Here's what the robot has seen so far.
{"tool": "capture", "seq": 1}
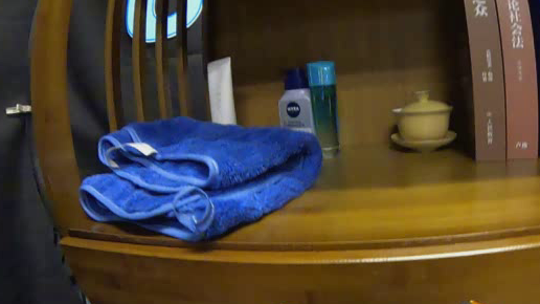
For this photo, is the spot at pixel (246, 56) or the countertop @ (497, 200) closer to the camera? Closer: the countertop @ (497, 200)
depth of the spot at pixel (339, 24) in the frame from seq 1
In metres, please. About 0.488m.
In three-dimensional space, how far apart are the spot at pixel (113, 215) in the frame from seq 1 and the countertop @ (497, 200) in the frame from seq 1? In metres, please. About 0.305m.
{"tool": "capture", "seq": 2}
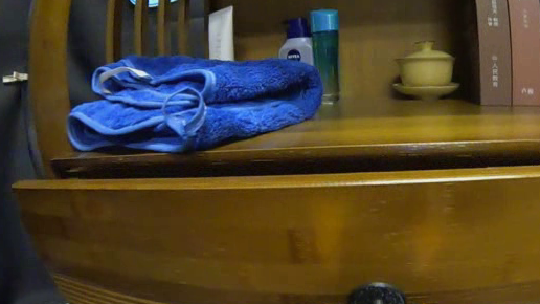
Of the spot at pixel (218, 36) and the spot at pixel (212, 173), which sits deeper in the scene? The spot at pixel (218, 36) is more distant.
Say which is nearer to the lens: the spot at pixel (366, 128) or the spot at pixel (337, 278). The spot at pixel (337, 278) is nearer.
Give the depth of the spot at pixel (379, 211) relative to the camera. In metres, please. The camera is 0.124m from the spot at pixel (379, 211).
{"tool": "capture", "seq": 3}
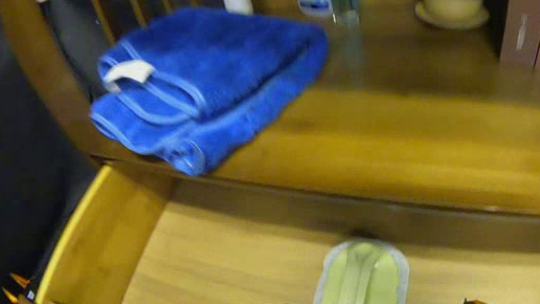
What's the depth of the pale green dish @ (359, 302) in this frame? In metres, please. It's roughly 0.246m from the lens.
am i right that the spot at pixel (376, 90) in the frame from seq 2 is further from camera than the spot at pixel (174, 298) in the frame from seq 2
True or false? True
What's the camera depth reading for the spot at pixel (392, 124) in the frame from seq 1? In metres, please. 0.490m from the camera.
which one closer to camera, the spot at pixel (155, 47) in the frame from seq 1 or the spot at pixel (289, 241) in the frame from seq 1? The spot at pixel (289, 241) in the frame from seq 1 is nearer the lens.
